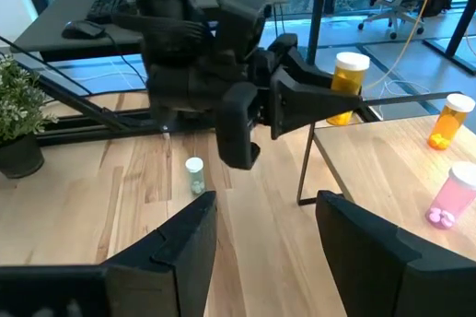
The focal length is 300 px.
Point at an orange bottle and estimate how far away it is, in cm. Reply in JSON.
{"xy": [459, 105], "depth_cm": 31.8}
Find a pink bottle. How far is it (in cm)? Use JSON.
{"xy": [468, 181], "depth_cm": 23.7}
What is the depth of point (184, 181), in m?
0.521
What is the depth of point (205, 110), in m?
0.317
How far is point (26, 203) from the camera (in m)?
0.484
